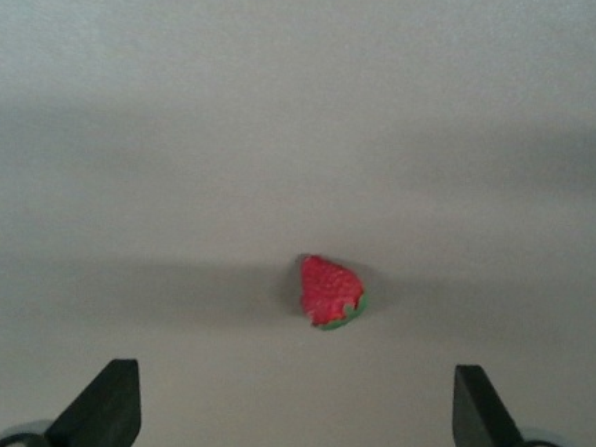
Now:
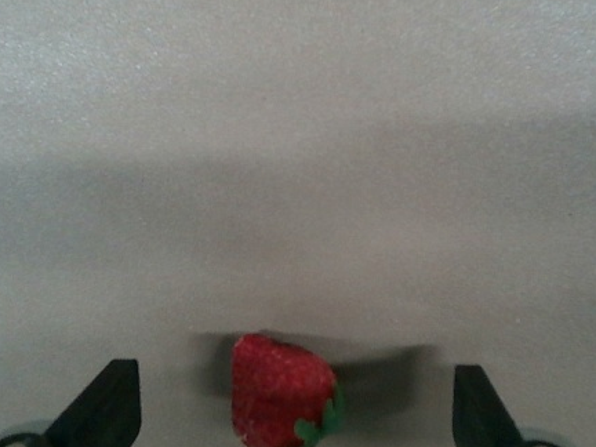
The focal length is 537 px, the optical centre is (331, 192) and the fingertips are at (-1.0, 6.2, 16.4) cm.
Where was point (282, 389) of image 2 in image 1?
[332, 288]
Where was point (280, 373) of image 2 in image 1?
[332, 278]
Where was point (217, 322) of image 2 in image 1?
[281, 245]
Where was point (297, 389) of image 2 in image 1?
[342, 289]
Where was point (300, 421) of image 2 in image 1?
[342, 307]
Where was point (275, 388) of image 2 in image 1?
[328, 286]
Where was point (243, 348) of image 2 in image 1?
[305, 263]
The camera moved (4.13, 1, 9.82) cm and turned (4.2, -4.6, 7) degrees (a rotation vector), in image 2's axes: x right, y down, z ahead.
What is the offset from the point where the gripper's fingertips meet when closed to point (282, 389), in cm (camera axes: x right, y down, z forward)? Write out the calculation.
Same point in image 1: (332, 288)
Lens distortion: small
Corrected for the turn = (332, 288) rotated by (-4.2, 4.6, -7) degrees = (390, 326)
Disparity in x = 390 - 282 = 108 px
Pixels from centre = 390 - 331 = 59 px
Depth = (focal length × move right - pixels from centre × move ahead) / disparity = (537 × 4.13 - 59 × 9.82) / 108 = (2217.81 - 579.38) / 108 = 1638.43 / 108 = 15.2 cm
Right of the camera = (x - centre x) × depth / focal length = (282 - 331) × 15.2 / 537 = -1.4 cm
Down from the camera = (y - centre y) × depth / focal length = (389 - 192) × 15.2 / 537 = 5.6 cm
Offset = (right, down, depth) - fingertips = (-1.4, 5.6, 15.2) - (-1.0, 6.2, 16.4) = (-0.4, -0.6, -1.2) cm
Would the fingertips close on that exact spot? yes
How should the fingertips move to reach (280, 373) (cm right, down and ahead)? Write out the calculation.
Same point in image 1: (332, 278)
Lens distortion: small
Corrected for the turn = (332, 278) rotated by (-4.2, 4.6, -7) degrees = (389, 316)
Disparity in x = 389 - 280 = 109 px
Pixels from centre = 389 - 331 = 58 px
Depth = (focal length × move right - pixels from centre × move ahead) / disparity = (537 × 4.13 - 58 × 9.82) / 109 = (2217.81 - 569.56) / 109 = 1648.25 / 109 = 15.1 cm
Right of the camera = (x - centre x) × depth / focal length = (280 - 331) × 15.1 / 537 = -1.4 cm
Down from the camera = (y - centre y) × depth / focal length = (373 - 192) × 15.1 / 537 = 5.1 cm
Offset = (right, down, depth) - fingertips = (-1.4, 5.1, 15.1) - (-1.0, 6.2, 16.4) = (-0.4, -1.1, -1.3) cm
Would the fingertips close on that exact spot? maybe
